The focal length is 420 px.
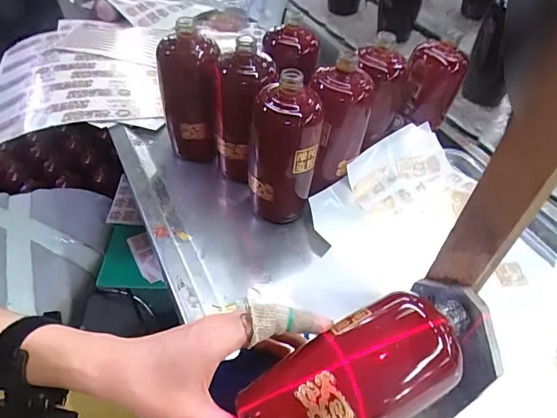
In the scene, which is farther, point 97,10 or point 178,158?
point 97,10

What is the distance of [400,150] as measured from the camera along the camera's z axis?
61.2 centimetres

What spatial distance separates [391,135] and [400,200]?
94 mm

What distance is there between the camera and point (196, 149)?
2.038 feet

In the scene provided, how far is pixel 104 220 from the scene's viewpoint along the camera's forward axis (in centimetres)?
86.9

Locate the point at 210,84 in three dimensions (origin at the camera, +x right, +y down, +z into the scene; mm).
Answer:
(-83, -151, 511)

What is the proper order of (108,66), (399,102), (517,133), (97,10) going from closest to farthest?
(517,133), (399,102), (108,66), (97,10)

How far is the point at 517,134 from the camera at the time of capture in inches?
10.66

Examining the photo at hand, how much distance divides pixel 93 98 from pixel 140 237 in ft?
0.898

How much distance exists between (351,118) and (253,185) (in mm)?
148

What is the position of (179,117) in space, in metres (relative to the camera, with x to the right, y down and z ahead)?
(-0.141, -0.130, 0.600)

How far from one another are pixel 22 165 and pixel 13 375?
1133 millimetres

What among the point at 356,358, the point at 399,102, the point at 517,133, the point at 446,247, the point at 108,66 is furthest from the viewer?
the point at 108,66

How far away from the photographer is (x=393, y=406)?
0.987 feet

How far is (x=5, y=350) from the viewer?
0.311 meters

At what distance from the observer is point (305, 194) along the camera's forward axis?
1.760ft

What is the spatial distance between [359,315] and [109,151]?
1.021 metres

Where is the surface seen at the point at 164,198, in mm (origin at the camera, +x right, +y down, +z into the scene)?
(-157, -14, 580)

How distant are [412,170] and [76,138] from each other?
3.199 ft

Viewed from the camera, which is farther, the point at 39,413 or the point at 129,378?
the point at 39,413

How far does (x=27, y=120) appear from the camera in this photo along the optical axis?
689 millimetres

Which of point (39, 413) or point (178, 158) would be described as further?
point (178, 158)

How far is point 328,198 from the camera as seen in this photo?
55.6cm
